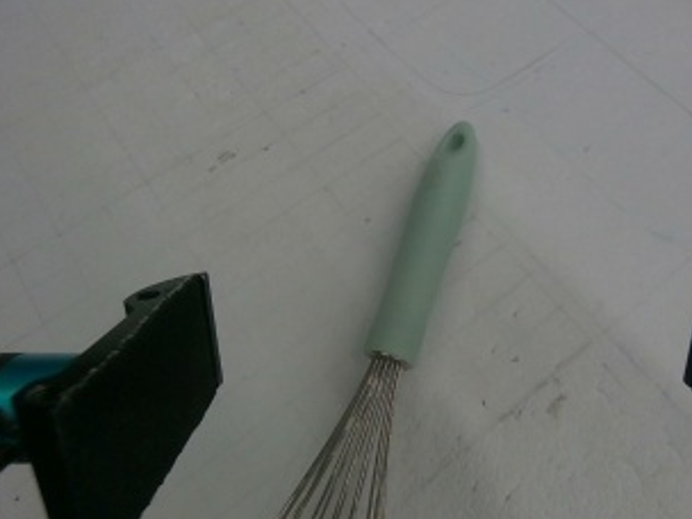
(1) The green handle — how wide is it in reality? (Unit: centimeters) Answer in JSON.
Solution: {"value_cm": 2.2}
(2) Need depth of the whisk from the camera. (Unit: centimeters) Answer in JSON.
Solution: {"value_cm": 19.2}
(3) What is the depth value of the green handle? (Unit: centimeters) Answer in JSON.
Solution: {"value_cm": 21.5}
